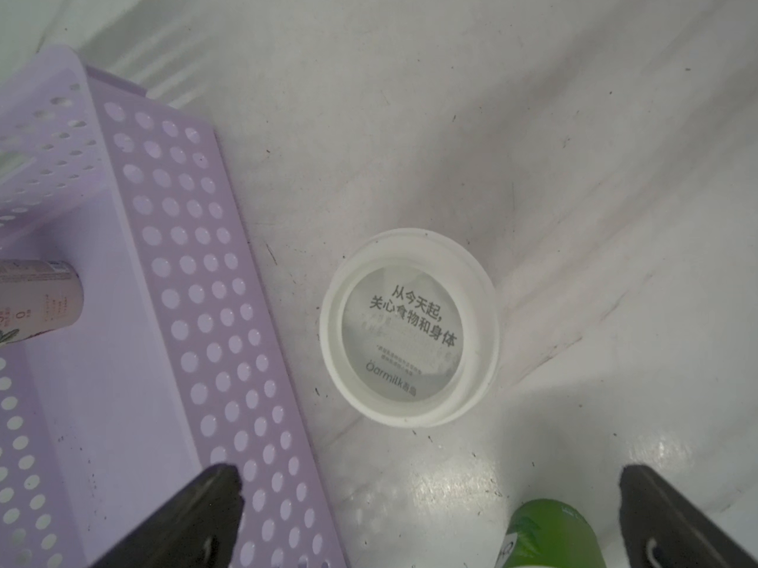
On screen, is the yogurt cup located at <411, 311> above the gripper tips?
yes
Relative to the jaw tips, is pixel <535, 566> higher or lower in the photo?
lower
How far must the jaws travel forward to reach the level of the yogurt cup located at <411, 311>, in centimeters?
6.9 centimeters
